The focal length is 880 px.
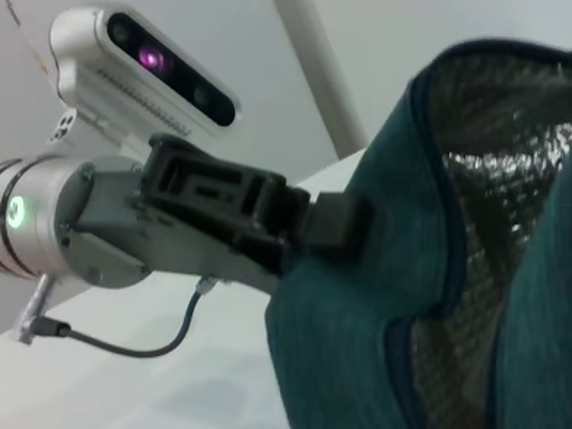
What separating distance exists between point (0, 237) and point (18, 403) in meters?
0.284

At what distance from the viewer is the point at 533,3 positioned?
0.796 metres

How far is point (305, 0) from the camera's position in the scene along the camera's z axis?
1.302 m

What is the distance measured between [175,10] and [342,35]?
0.847 feet

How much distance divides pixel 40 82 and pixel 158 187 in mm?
1114

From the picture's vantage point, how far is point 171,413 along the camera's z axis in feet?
1.769

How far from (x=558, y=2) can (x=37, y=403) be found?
0.532 m

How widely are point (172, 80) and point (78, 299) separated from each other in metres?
0.396

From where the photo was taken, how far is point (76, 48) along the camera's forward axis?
390 mm

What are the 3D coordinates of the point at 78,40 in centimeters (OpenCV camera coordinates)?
(-8.8, -7.4, 38.8)

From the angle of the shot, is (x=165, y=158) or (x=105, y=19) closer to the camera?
(x=165, y=158)

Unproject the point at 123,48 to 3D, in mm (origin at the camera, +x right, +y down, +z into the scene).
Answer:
(-69, -70, 387)

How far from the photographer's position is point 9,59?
1304 mm

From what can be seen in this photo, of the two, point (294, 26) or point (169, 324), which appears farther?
point (294, 26)

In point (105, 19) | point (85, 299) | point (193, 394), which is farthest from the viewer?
point (85, 299)

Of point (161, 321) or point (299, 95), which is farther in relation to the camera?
point (299, 95)

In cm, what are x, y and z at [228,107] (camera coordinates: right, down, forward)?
(-2.7, -5.0, 41.9)

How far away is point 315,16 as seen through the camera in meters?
1.297

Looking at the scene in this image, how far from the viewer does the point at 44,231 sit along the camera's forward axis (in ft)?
1.135

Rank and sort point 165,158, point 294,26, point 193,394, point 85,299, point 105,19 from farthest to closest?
point 294,26 > point 85,299 > point 193,394 > point 105,19 > point 165,158

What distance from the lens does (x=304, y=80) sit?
1414 mm

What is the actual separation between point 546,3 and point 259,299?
0.380 meters

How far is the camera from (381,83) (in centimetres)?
120.3
